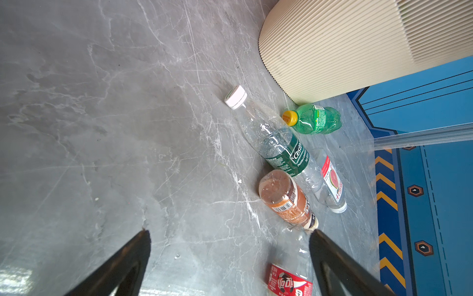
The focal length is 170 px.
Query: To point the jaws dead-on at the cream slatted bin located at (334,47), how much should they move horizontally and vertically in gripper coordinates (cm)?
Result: 17.1 cm to the right, 9.9 cm up
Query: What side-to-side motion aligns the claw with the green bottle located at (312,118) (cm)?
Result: 17.9 cm to the right
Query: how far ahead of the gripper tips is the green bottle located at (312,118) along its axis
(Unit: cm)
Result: about 27.5 cm
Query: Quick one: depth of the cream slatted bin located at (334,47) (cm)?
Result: about 26.8 cm
